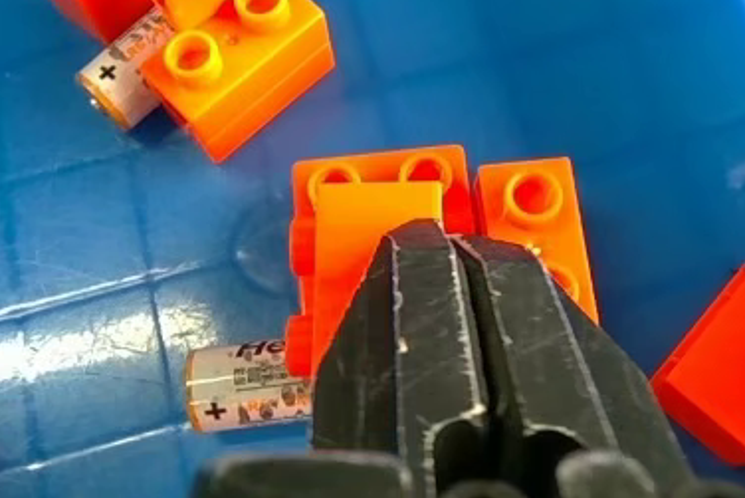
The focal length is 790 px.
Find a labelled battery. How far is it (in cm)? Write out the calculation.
Pixel: (250, 377)
Edge pixels: (241, 344), (251, 425)
Size in pixels = √((251 − 241)² + (425 − 344)²) = 82 px
Physical size ≈ 1.3 cm
Distance from the camera = focal length × physical size / size in pixels = 790 × 1.3 / 82 = 12.5 cm
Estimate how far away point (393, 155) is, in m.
0.137
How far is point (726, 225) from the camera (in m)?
0.141
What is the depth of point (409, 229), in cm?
10.5
